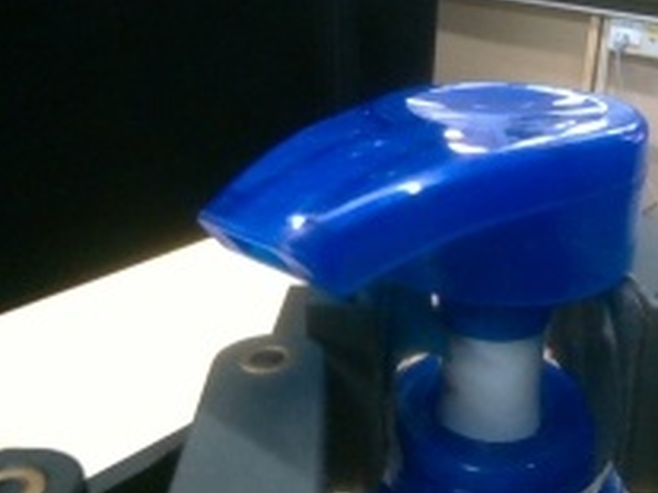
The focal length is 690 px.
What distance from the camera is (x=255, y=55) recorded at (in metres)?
1.548

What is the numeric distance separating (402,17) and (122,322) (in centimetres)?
113.4

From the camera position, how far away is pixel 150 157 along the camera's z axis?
148.5 centimetres

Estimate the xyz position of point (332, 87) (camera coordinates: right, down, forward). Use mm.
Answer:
(10, -370, 1595)

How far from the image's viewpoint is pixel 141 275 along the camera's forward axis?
2.041 ft

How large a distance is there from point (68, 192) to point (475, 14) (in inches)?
45.96

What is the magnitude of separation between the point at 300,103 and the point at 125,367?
1.242m

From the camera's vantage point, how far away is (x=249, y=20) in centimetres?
150.5

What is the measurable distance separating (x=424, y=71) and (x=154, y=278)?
105.7cm

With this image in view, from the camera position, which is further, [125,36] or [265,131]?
[265,131]

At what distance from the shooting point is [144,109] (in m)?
1.434

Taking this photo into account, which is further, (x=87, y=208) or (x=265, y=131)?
(x=265, y=131)

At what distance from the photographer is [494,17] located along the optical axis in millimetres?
1837

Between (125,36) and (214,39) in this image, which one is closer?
(125,36)

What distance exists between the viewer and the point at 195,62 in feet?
4.804

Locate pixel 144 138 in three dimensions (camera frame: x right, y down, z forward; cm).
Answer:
(-37.2, -22.4, 145.8)

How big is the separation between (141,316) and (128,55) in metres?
0.944

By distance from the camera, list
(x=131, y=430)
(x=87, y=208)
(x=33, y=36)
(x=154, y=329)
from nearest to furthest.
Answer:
(x=131, y=430) < (x=154, y=329) < (x=33, y=36) < (x=87, y=208)

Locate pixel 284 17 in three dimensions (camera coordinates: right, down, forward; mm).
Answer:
(-98, -517, 1550)

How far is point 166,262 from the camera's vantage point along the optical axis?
2.097 ft

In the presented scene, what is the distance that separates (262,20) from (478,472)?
1551 mm

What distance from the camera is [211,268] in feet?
2.062

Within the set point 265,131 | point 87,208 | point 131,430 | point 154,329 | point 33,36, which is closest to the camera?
point 131,430
